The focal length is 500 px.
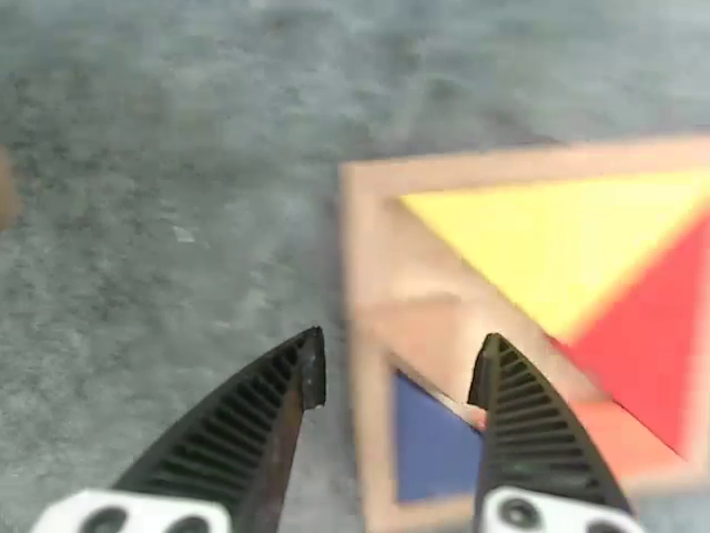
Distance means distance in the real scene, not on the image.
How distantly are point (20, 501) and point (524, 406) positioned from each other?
15.4cm

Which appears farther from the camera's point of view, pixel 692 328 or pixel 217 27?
pixel 692 328

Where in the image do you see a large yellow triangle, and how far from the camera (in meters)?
(544, 233), 0.143 meters

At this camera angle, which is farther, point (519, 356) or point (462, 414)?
point (462, 414)

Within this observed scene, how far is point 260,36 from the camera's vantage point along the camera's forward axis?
128 millimetres

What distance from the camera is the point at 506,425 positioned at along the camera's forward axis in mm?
95

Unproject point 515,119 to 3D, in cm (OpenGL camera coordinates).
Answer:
(4.2, 4.2, -14.2)

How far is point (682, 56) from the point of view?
143 millimetres

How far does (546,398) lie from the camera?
0.342 feet

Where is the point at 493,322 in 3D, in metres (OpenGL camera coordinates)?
(0.039, -0.017, -0.156)

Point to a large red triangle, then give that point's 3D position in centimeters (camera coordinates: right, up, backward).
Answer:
(649, 322), at (8.7, -1.7, -15.5)

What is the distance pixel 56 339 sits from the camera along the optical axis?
0.14 meters

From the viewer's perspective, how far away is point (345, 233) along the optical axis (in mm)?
144

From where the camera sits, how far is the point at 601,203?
0.469 feet

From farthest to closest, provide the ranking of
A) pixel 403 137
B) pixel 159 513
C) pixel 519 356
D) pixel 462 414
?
pixel 462 414, pixel 403 137, pixel 519 356, pixel 159 513

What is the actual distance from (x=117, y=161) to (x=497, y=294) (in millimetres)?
114

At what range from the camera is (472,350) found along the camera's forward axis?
15.8cm

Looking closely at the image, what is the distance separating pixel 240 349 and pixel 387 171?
6.8 centimetres

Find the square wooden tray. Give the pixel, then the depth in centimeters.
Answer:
(357,268), 13.9 centimeters

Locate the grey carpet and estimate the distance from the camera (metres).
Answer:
[168,222], 0.138 metres

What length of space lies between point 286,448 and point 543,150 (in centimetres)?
10.1
